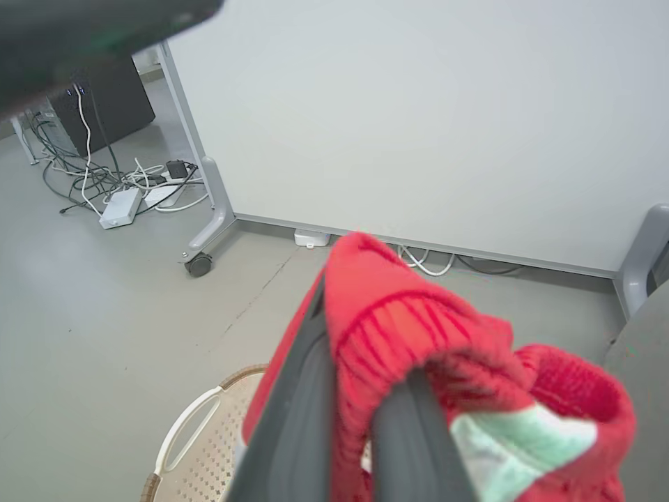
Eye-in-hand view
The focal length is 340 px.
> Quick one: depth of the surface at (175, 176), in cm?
132.8 cm
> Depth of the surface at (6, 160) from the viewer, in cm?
176.5 cm
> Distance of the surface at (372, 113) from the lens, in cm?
64.1 cm
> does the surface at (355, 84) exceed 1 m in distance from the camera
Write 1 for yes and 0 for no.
0
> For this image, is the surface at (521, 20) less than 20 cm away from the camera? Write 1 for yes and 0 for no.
0
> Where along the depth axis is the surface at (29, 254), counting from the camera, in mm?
1072 mm
